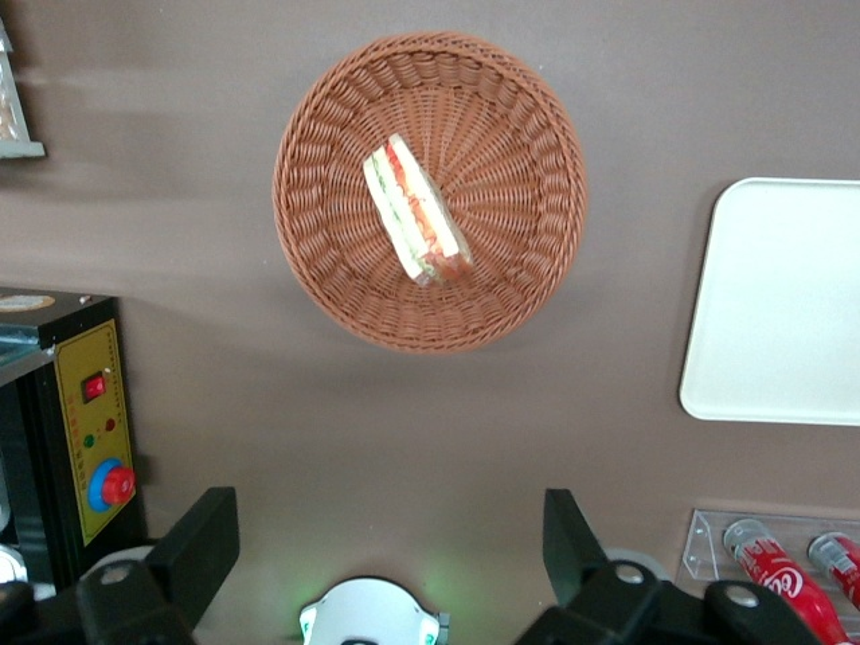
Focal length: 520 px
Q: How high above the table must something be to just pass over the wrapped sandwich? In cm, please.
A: Its top is 12.9 cm up.
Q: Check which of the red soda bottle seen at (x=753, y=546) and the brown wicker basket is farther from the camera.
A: The red soda bottle is more distant.
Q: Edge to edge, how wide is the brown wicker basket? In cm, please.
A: Around 29.0 cm across.
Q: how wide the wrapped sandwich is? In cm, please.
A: About 5.6 cm.
